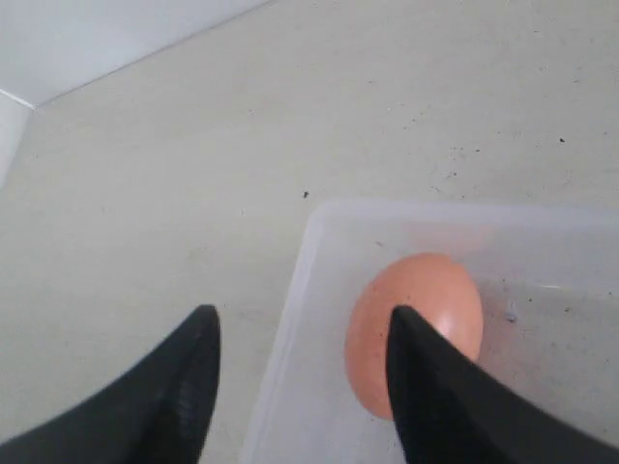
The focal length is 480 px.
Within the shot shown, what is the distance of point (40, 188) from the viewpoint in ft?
1.58

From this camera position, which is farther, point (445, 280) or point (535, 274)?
point (535, 274)

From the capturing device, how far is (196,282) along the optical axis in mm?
288

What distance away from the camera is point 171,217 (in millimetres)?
328

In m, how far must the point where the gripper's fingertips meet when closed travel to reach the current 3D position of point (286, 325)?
0.12

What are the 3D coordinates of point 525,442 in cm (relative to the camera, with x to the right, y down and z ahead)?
(2.9, 3.1, 6.5)

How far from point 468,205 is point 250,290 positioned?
123 mm

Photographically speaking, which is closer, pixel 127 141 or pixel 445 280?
pixel 445 280

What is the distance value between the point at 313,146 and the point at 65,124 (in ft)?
1.14

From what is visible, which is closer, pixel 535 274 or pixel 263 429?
pixel 535 274

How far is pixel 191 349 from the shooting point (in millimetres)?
93

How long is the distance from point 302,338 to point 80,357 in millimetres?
191

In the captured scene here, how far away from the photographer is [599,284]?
0.16 metres

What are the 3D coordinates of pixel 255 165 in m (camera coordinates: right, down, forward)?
(-0.032, -0.029, 0.293)

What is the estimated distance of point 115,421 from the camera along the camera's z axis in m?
0.07

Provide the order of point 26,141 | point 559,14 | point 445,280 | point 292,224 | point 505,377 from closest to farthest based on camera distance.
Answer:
point 445,280
point 505,377
point 559,14
point 292,224
point 26,141

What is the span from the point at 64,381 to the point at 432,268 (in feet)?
0.97

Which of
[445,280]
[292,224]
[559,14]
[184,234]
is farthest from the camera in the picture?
[184,234]

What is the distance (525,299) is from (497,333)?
0.052 ft

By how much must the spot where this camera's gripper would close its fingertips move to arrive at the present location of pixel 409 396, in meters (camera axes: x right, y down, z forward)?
(0.022, 0.007, -0.019)

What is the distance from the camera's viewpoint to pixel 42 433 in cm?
6.6

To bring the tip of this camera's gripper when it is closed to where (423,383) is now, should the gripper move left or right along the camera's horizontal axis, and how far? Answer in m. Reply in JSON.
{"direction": "right", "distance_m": 0.023}

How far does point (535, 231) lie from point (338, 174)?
102mm

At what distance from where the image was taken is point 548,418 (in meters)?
0.07

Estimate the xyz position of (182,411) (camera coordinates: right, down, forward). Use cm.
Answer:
(-2.3, 3.6, 8.7)

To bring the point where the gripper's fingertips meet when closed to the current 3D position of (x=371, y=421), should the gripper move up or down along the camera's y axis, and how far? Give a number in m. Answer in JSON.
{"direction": "down", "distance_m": 0.052}

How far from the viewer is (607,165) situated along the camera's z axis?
173 millimetres
